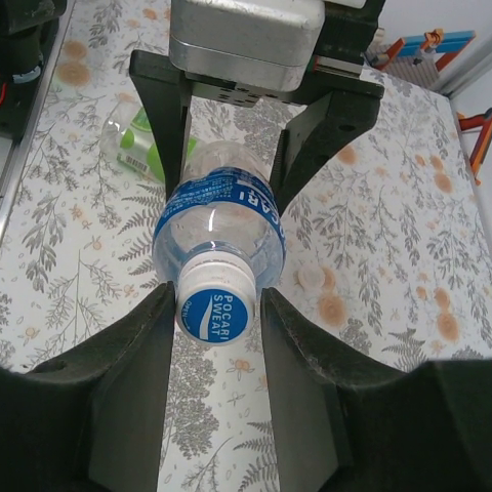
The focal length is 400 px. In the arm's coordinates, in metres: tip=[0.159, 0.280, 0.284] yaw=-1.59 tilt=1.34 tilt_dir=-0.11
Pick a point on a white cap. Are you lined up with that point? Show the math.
White cap: at (216, 289)
Spot straight below the gripper: (217, 296)
Offset right in the image ~ -0.003 m
Offset up in the image ~ 0.000 m
Image right, in the arm's axes = (cos(yaw), sin(yaw)) = (cos(-1.59), sin(-1.59)) = (-0.019, -1.000)
Image up, in the arm's axes = (-sin(yaw), cos(yaw)) = (1.000, -0.019)
Move = offset right * image right + offset up * image up = -0.003 * (-0.019, -1.000) + 0.000 * (1.000, -0.019) = (0.000, 0.003) m
Goal = tip + move = (0.159, 0.280) + (0.000, 0.003) = (0.159, 0.283) m
Distance to move = sqrt(0.000**2 + 0.003**2) = 0.003 m
Lined up (within 0.02 m)? 0.003 < 0.02, so yes
